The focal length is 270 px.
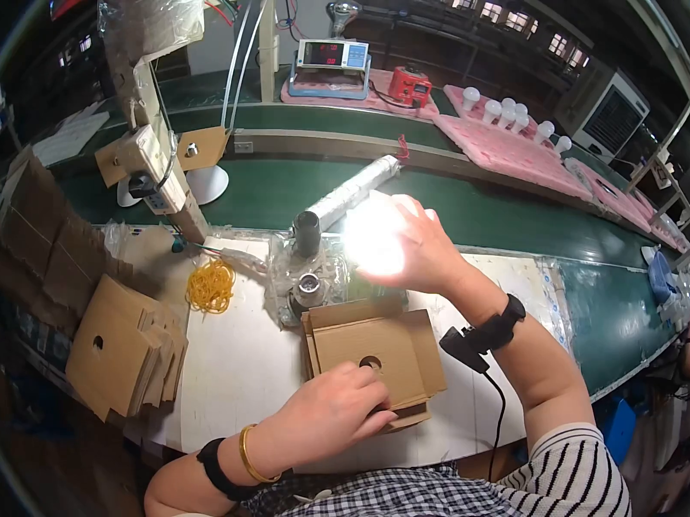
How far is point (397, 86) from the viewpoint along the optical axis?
73.2 centimetres

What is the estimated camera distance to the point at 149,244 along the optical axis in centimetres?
44.4

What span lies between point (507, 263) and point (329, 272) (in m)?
0.403

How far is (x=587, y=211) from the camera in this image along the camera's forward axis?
0.671 m

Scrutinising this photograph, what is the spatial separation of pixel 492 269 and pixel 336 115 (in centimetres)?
65.1

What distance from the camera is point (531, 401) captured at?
222 millimetres

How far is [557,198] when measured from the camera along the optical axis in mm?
619

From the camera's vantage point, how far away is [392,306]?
32.2 cm

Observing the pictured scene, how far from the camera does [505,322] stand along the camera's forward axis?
0.809ft

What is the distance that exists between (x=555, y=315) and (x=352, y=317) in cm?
50.6

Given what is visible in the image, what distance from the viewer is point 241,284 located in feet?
1.415

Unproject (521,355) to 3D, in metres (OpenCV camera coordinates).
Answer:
(0.194, 0.109, 0.231)

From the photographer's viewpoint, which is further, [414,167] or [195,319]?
[414,167]

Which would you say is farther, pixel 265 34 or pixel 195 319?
pixel 265 34

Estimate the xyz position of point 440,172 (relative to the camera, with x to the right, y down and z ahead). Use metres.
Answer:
(0.241, -0.223, 0.624)

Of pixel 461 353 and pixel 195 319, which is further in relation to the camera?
pixel 195 319

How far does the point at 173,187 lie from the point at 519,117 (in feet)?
3.668

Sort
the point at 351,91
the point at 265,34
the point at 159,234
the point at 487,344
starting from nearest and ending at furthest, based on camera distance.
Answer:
the point at 487,344 < the point at 159,234 < the point at 265,34 < the point at 351,91

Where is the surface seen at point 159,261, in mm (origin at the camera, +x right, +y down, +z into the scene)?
(-373, 5, 435)

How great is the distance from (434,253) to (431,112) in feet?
2.340

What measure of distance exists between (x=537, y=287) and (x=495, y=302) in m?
0.370

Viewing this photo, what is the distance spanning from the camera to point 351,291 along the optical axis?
0.421m

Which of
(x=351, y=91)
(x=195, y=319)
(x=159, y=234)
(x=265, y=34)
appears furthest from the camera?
(x=351, y=91)
